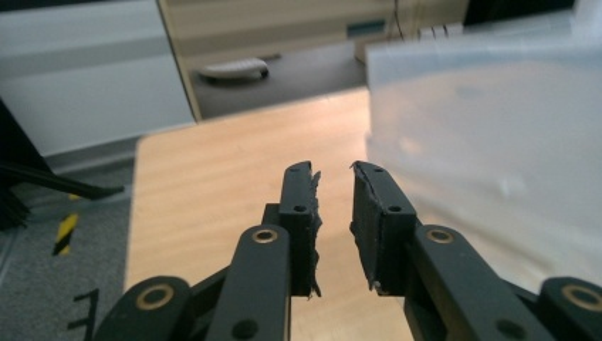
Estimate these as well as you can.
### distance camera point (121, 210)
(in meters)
about 1.147 m

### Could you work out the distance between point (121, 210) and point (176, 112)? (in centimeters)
about 50.4 cm

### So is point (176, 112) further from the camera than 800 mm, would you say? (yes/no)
yes

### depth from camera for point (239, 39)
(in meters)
about 1.331 m

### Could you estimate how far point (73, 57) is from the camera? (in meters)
about 1.144 m

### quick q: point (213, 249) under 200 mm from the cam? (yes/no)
no

